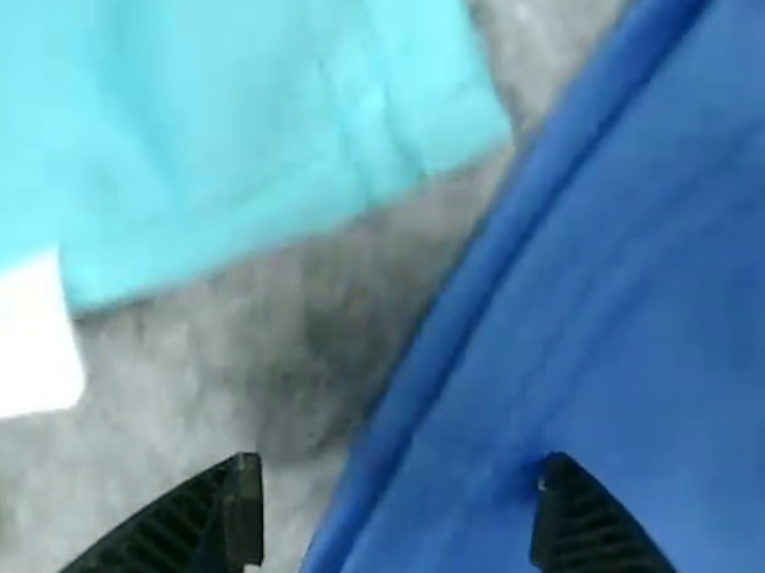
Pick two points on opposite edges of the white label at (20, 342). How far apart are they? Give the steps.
True span ≈ 1.9 cm
Edges: (7, 269), (34, 412)
Apparent span = √((34 − 7)² + (412 − 269)²) = 146 px
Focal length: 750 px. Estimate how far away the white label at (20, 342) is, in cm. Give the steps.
Distance from the camera = focal length × true span / apparent span = 750 × 1.9 / 146 = 9.8 cm
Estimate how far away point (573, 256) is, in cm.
10.2
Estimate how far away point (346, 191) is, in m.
0.093
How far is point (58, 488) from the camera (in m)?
0.131
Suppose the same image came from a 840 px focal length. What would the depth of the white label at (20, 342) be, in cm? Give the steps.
Distance from the camera = focal length × true span / apparent span = 840 × 1.9 / 146 = 10.9 cm
